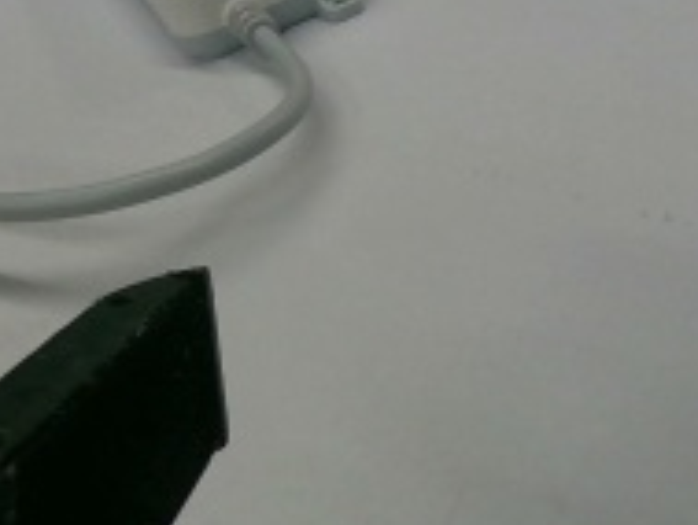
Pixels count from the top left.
z offset the point at (297, 97) from the point at (459, 401): 6.5 centimetres
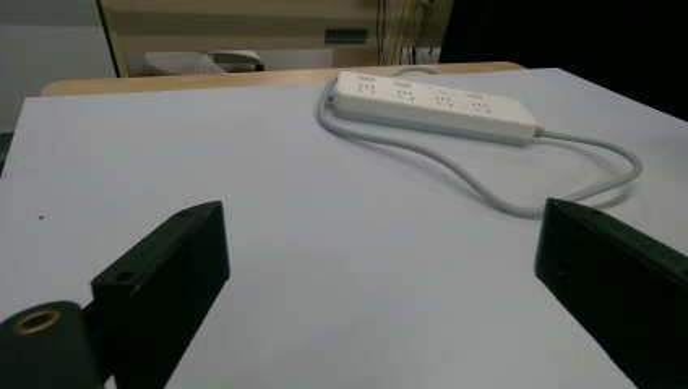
z offset the point at (55, 188) from the point at (255, 281): 3.6 centimetres
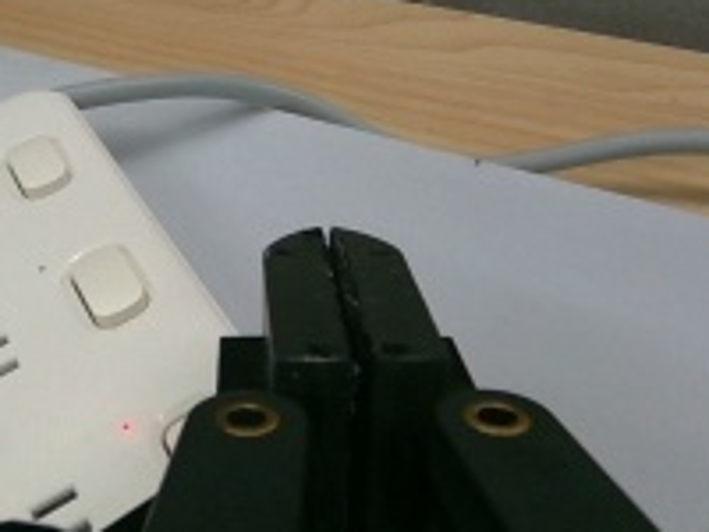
z offset the point at (639, 97) from the point at (568, 250): 6.7 centimetres
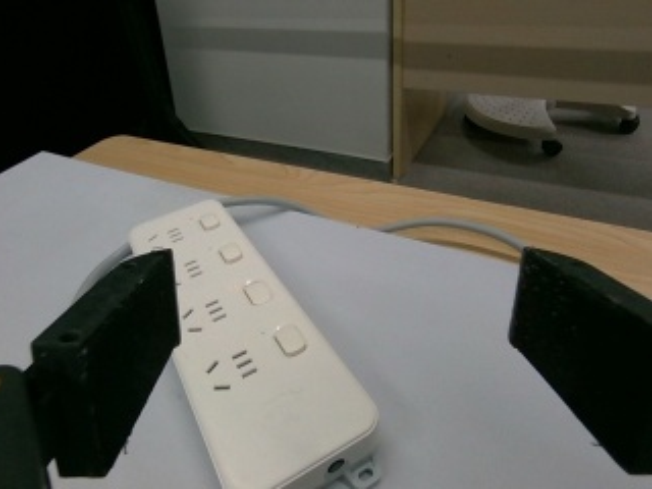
z offset the point at (190, 210) from the strip seen at (253, 345): 10.3 centimetres
